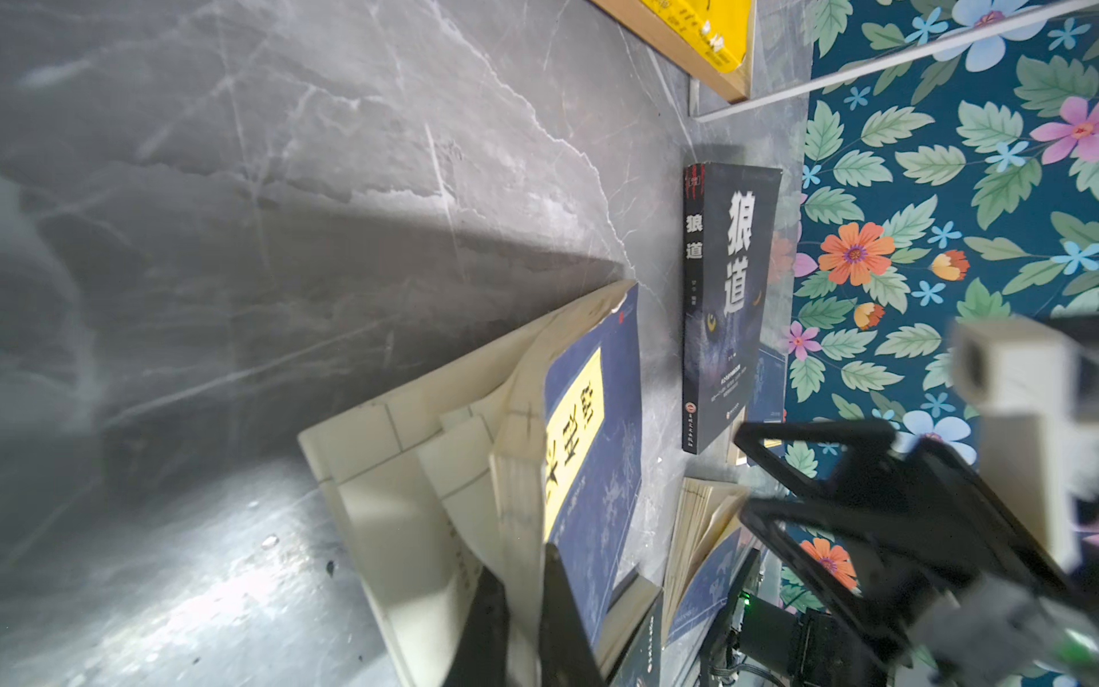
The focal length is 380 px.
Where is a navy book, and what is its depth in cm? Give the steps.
Position in the image: (730, 194)
Edges: (730, 422), (732, 164)
Size in the image = √((732 - 730)² + (422 - 164)²) = 258 px
Real size ≈ 20.8 cm
Distance = focal length × real size / size in the image = 380 × 20.8 / 258 = 30.6 cm
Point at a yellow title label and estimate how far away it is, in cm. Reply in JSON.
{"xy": [574, 423], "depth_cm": 12.4}
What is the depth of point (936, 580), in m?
0.154
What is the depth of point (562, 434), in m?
0.113
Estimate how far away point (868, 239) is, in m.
0.571
